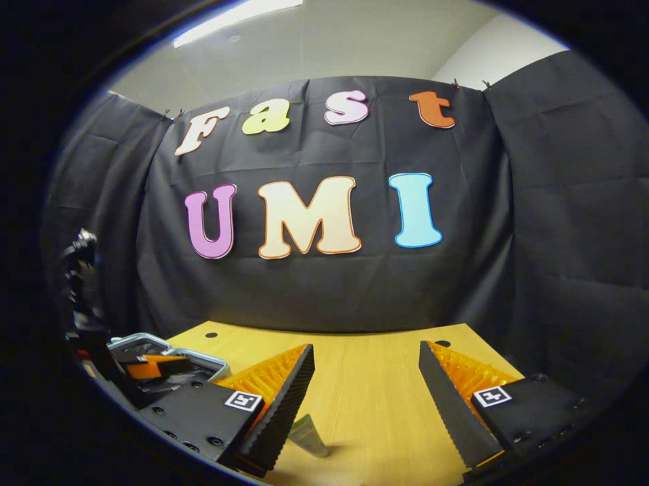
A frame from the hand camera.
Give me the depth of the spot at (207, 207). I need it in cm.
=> It's roughly 80.2 cm from the lens.
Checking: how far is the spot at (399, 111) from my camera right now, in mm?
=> It's roughly 751 mm from the lens.
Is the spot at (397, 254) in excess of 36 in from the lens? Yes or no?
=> No.
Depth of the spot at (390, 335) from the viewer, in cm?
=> I'd say 68.5 cm.
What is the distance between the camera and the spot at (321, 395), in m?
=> It's 0.388 m away.
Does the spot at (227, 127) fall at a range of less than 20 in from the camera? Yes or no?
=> No.
